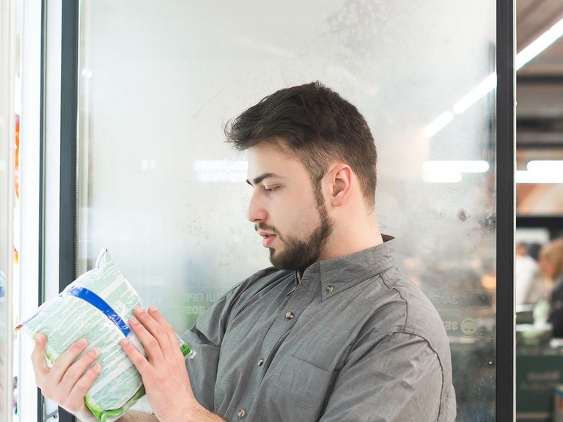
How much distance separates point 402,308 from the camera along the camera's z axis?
1518 mm

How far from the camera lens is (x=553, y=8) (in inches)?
368

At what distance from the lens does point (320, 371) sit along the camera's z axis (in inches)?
59.4

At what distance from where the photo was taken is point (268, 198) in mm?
1654

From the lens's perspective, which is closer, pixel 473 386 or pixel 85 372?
pixel 85 372

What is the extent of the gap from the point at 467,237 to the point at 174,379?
0.92 m

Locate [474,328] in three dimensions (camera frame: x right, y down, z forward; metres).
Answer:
(0.48, 0.30, 2.07)

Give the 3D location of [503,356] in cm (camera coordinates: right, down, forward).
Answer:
(54, 35, 200)

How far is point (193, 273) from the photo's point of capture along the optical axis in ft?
6.96

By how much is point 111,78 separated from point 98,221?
1.21 ft

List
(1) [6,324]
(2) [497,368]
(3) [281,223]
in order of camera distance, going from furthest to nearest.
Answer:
(2) [497,368]
(3) [281,223]
(1) [6,324]

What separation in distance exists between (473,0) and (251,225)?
0.79m

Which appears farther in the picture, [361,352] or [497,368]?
[497,368]

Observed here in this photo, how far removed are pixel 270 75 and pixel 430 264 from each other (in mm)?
629

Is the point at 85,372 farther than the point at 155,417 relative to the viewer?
No

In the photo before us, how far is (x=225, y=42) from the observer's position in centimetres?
210

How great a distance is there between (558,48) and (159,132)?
944 centimetres

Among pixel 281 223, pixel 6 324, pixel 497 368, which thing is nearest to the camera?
pixel 6 324

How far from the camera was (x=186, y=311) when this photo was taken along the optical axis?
2.13 m

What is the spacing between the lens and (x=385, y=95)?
2082mm

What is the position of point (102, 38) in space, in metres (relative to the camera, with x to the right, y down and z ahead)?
(-0.46, -0.44, 2.09)

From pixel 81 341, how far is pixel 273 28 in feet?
3.44

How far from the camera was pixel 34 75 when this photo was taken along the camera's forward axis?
6.72 ft
